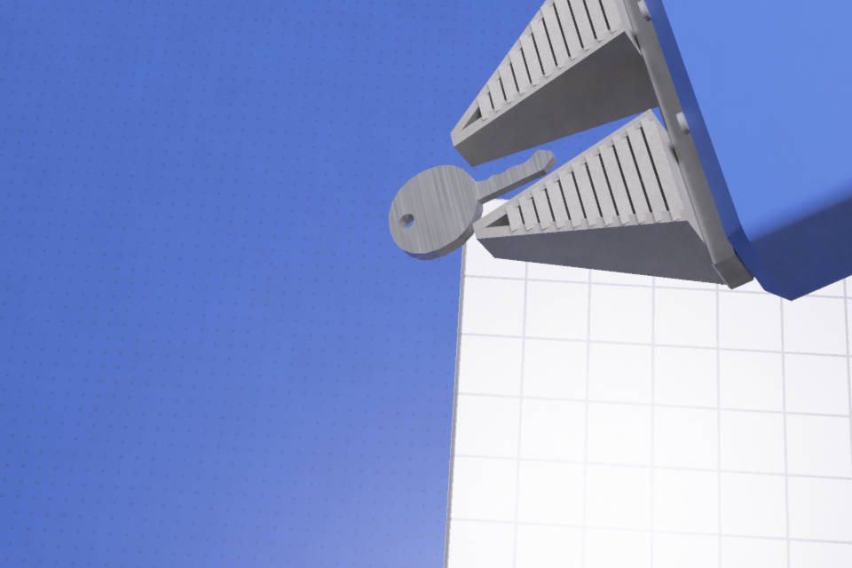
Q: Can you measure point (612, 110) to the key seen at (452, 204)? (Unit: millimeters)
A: The distance is about 44 millimeters.
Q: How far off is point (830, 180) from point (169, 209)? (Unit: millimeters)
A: The distance is about 1243 millimeters.
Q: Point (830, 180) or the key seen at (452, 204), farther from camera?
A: The key seen at (452, 204) is the farther one.
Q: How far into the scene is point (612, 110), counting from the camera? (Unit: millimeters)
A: I'd say 424 millimeters.
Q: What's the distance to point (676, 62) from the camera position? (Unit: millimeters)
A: About 392 millimeters from the camera.
